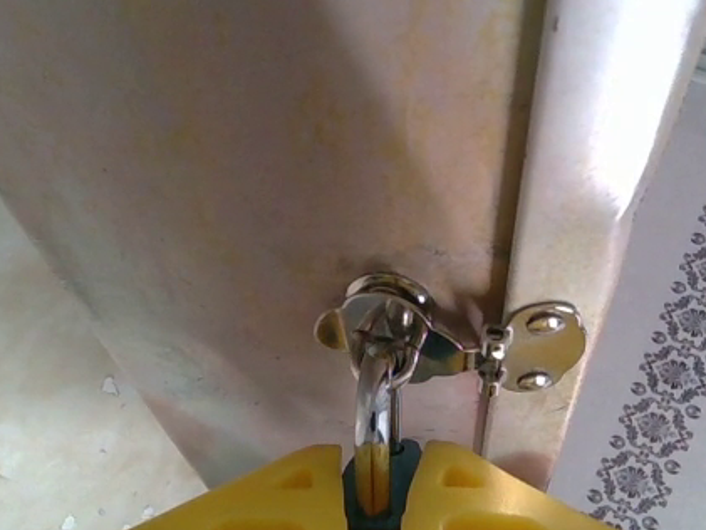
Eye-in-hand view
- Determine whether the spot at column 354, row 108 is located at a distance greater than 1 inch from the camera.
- Yes.
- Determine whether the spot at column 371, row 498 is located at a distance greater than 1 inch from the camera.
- Yes.
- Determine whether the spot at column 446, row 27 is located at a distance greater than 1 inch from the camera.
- Yes.
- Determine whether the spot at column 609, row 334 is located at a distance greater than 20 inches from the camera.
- Yes.
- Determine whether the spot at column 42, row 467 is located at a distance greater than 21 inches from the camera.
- No.
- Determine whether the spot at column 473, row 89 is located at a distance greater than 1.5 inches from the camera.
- Yes.
